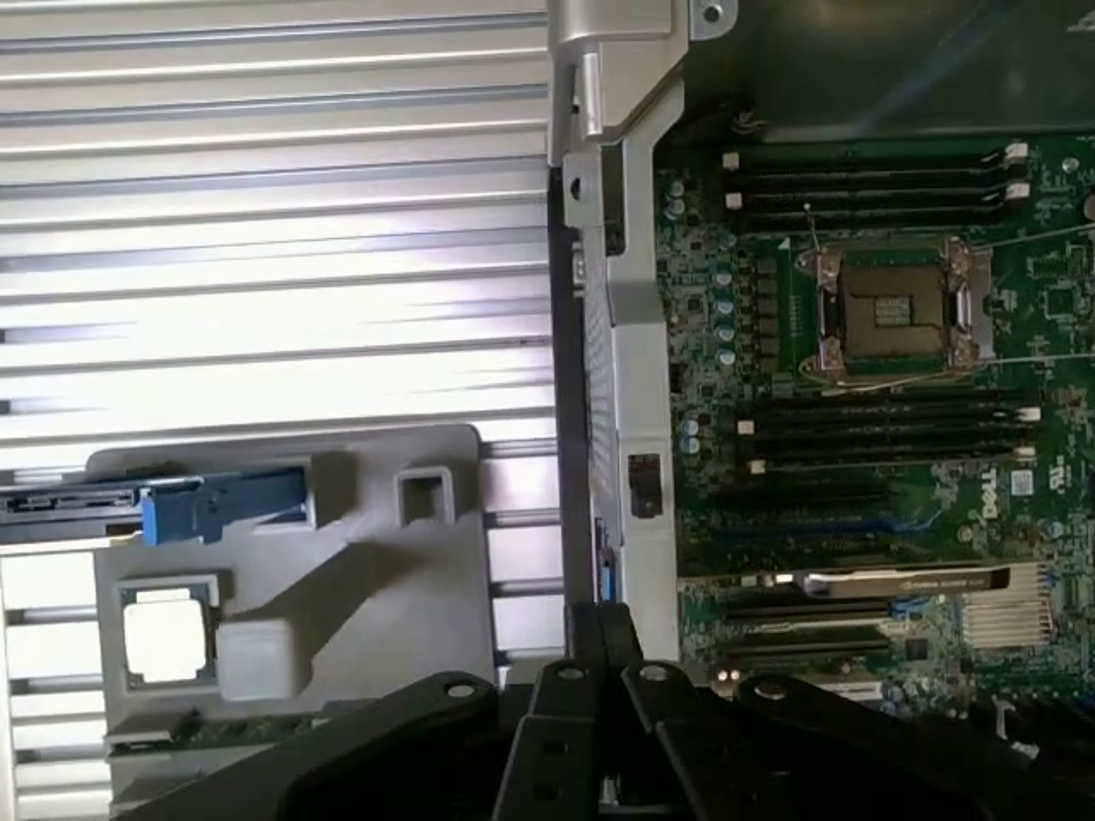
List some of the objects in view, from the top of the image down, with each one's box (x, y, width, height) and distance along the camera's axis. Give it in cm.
- open computer chassis: [549, 0, 546, 724]; 35.4 cm
- green motherboard: [655, 135, 440, 580]; 35.7 cm
- CPU socket: [797, 238, 197, 143]; 35.7 cm

